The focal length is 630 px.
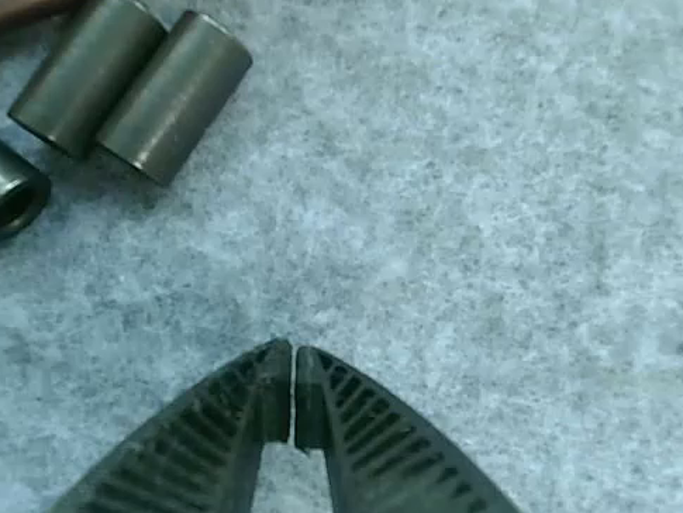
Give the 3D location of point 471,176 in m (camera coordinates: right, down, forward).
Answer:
(0.030, -0.018, 0.146)

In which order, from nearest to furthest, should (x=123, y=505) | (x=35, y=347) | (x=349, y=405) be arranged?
(x=123, y=505) < (x=349, y=405) < (x=35, y=347)

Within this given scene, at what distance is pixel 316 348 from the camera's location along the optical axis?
125 mm

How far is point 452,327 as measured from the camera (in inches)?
5.57

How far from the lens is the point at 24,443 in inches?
5.24

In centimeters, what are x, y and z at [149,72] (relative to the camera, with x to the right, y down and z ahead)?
(-3.9, -3.8, 13.0)

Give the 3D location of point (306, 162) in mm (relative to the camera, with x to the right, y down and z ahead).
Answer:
(-8, -21, 143)

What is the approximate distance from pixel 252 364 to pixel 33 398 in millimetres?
51

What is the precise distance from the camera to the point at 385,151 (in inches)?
5.70

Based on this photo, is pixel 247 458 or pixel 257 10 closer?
pixel 247 458

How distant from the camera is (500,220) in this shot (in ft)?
0.475

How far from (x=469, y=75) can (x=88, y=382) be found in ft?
0.359

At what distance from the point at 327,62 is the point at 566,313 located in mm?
79

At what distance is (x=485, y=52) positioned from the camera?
0.490ft

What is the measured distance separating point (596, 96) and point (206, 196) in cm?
9.4

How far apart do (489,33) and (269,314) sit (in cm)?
8.4

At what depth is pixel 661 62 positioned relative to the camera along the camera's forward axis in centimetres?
15.2

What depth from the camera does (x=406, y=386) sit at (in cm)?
13.9

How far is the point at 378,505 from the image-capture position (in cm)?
8.6

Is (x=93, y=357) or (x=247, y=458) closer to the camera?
(x=247, y=458)

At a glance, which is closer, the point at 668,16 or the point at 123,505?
the point at 123,505

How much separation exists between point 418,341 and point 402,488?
0.054 meters

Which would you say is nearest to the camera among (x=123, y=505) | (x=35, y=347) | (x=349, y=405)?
(x=123, y=505)
